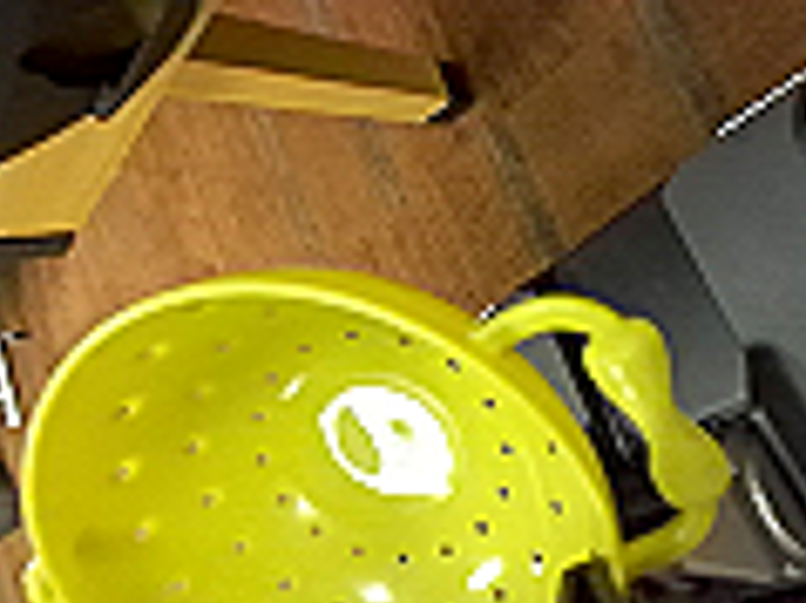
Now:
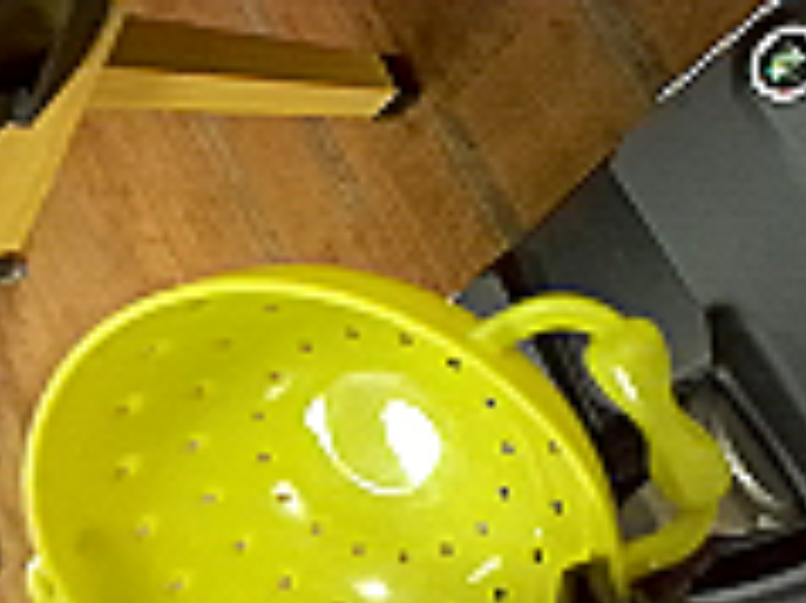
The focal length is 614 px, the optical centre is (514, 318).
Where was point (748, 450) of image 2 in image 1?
[779, 497]
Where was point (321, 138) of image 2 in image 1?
[370, 139]
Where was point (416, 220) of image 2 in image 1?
[457, 227]
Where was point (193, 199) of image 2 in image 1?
[239, 188]
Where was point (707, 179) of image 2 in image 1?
[760, 218]
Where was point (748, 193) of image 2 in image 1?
[801, 236]
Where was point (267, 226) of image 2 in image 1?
[309, 220]
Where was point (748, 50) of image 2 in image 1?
out of view
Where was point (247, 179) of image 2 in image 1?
[293, 172]
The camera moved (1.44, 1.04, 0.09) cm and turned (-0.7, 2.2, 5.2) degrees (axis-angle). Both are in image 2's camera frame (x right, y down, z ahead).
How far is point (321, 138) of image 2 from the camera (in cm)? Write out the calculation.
In image 1: (370, 139)
Lens distortion: small
With the camera's turn undone = (370, 139) rotated by (0.7, -2.2, -5.2) degrees = (328, 144)
Shift in x = 328 − 321 = 7 px, too small to triangulate
Depth ≈ 121.4 cm
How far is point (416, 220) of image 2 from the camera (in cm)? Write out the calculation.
In image 1: (457, 227)
Lens distortion: small
With the camera's turn undone = (457, 227) rotated by (0.7, -2.2, -5.2) degrees = (425, 226)
Shift in x = 425 − 416 = 9 px, too small to triangulate
Depth ≈ 112.1 cm
